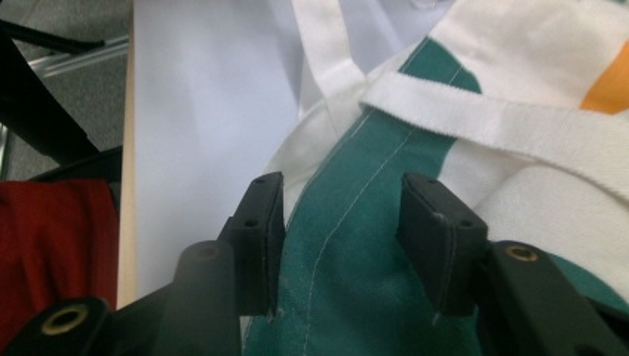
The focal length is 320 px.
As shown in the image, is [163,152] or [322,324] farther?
[163,152]

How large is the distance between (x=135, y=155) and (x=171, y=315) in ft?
0.568

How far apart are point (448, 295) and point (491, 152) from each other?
49 millimetres

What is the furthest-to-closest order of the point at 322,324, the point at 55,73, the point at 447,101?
the point at 55,73, the point at 447,101, the point at 322,324

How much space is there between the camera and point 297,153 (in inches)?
6.04

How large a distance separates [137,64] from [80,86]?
122.5 cm

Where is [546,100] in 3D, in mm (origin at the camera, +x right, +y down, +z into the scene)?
(102, -34, 140)

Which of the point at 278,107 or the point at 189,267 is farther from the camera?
the point at 278,107

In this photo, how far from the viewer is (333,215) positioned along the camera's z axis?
0.351 ft

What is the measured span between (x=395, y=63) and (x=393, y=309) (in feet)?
0.412

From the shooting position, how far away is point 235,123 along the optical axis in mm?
197

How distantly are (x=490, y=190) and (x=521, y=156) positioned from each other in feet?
0.042

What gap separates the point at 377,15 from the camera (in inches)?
8.67

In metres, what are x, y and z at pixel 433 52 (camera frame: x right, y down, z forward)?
(0.061, -0.064, 0.164)

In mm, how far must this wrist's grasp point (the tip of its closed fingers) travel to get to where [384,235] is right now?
22

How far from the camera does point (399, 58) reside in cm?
16.9

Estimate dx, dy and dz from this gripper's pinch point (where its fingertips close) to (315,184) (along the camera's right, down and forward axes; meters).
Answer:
(-0.008, -0.004, 0.009)

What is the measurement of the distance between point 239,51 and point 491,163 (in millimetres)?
181

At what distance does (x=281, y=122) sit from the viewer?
19.4 cm

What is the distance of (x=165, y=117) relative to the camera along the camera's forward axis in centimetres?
20.5

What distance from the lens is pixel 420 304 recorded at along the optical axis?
0.088m

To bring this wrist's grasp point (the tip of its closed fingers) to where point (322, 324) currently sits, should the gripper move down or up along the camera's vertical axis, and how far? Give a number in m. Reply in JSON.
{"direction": "down", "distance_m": 0.036}

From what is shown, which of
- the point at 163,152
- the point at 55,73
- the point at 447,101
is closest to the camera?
the point at 447,101

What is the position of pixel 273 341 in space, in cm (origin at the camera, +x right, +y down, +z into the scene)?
(-1.2, 5.0, 9.7)

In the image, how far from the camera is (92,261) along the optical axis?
0.245m

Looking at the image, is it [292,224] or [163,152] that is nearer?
[292,224]

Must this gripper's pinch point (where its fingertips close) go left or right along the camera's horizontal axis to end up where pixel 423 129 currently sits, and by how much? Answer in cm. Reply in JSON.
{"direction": "right", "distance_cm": 3.3}
